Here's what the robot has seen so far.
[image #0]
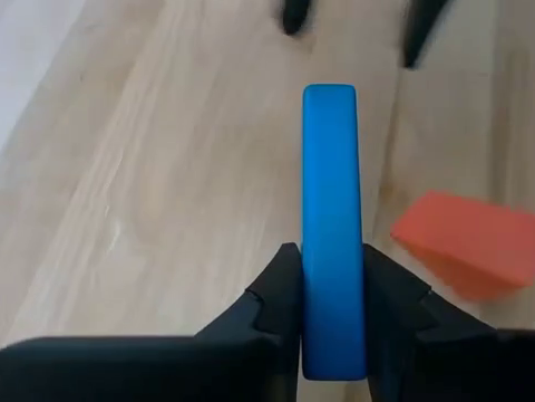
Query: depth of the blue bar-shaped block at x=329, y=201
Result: 8.9 cm
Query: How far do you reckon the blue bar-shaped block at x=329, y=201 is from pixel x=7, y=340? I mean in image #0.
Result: 14.9 cm
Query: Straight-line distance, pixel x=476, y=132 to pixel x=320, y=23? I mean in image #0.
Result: 10.2 cm
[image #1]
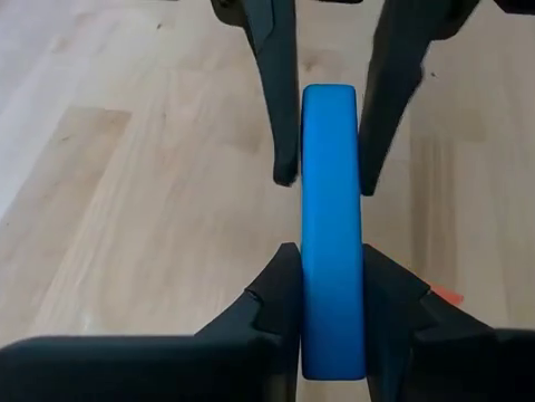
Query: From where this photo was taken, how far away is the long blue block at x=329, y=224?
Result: 8.8 cm
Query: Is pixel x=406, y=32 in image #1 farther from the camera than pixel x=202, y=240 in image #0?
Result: no
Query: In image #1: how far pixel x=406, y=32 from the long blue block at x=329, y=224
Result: 5.4 cm
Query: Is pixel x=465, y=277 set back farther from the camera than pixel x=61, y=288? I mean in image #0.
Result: no
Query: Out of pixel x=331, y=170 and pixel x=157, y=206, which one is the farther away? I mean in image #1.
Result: pixel x=157, y=206
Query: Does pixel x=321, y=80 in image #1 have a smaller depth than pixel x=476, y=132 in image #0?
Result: no
